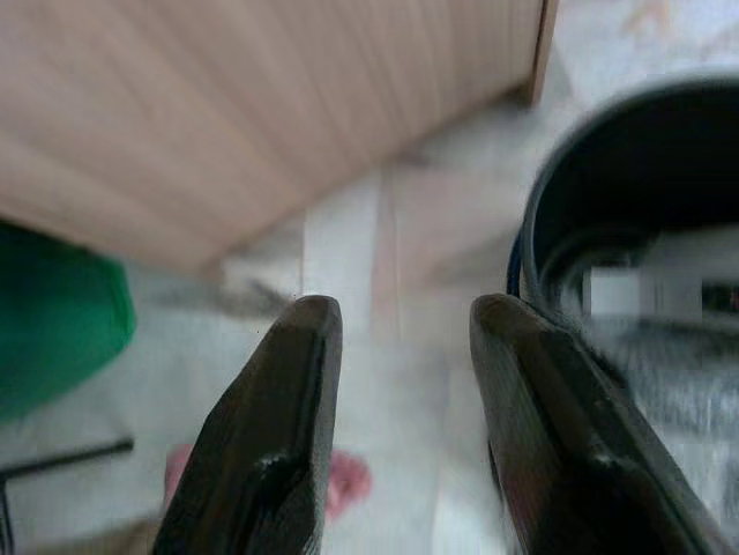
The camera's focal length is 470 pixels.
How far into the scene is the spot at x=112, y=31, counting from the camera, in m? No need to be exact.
0.33 meters
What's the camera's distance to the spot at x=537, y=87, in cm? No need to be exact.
66 centimeters
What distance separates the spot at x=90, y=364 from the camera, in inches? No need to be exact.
33 inches
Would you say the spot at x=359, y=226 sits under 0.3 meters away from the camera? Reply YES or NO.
NO
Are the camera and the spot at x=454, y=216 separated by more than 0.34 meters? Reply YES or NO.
YES
